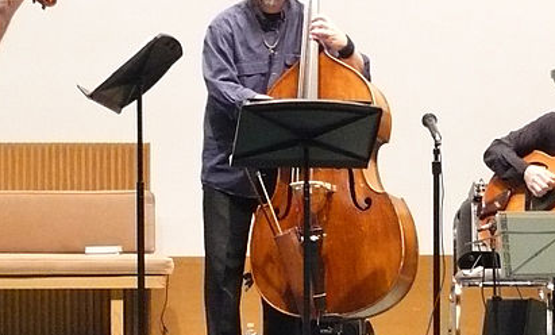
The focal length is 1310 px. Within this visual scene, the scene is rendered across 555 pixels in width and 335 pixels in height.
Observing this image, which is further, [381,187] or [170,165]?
[170,165]

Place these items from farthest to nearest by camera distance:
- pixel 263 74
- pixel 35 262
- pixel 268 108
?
pixel 35 262, pixel 263 74, pixel 268 108

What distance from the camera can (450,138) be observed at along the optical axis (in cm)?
683

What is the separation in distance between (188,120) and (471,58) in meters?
1.52

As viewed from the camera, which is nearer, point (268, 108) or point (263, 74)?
point (268, 108)

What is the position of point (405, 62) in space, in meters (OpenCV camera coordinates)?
(0.67, -0.55, 6.83)

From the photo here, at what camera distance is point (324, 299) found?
14.4 ft

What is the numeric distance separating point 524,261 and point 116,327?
250cm

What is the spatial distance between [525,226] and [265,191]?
0.96 m

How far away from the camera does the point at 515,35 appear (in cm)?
688

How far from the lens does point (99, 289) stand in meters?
6.47

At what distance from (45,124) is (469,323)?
93.4 inches

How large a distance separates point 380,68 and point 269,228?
2440 mm

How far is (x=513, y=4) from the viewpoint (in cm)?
689

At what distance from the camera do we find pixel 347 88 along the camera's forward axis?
451 cm

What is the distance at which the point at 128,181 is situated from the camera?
661cm

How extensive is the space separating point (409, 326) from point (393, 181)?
2.44 feet

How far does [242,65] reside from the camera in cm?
485

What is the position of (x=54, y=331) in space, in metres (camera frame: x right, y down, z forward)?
(-1.10, 0.81, 6.49)

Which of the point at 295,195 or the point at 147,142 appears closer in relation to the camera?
the point at 295,195

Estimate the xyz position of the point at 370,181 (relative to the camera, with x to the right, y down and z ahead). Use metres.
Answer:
(0.31, 0.05, 4.42)

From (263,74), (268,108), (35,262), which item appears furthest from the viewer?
(35,262)

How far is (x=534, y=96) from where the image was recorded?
687cm
